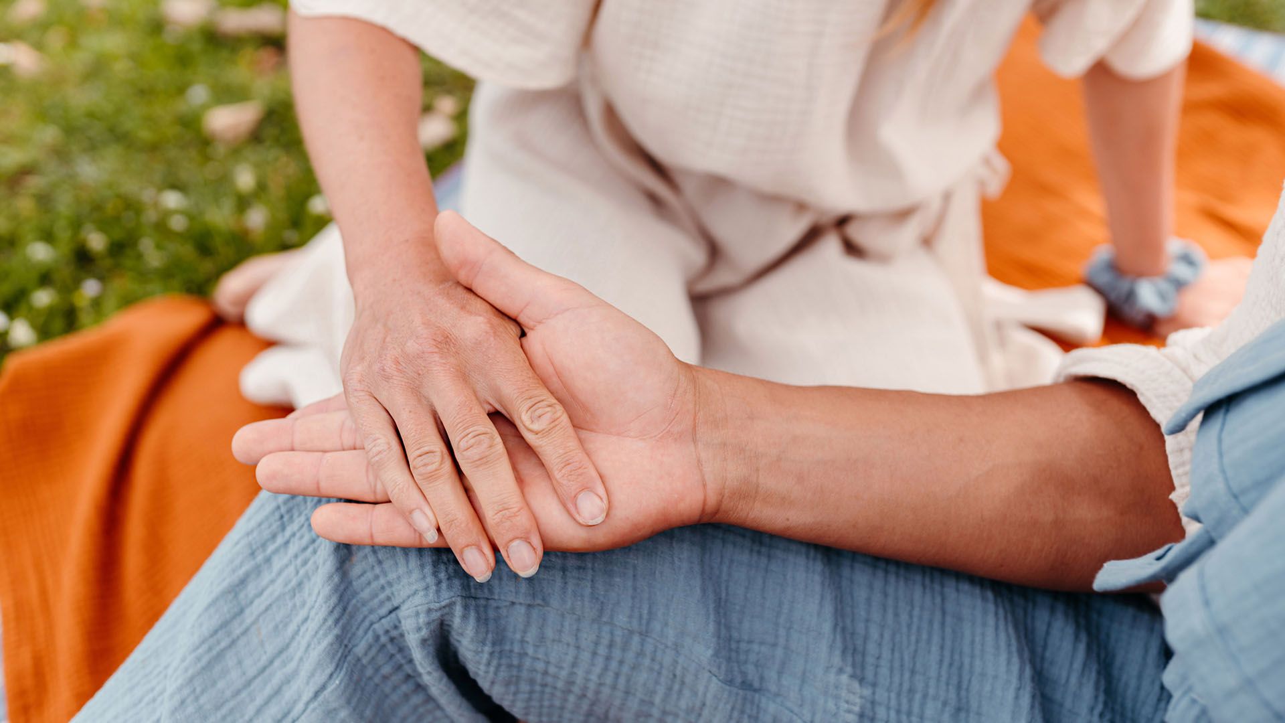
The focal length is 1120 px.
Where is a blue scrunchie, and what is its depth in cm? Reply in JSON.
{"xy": [1145, 288], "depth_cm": 87.2}
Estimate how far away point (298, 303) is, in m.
0.806
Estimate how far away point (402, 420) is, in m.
0.518
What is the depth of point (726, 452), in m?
0.530
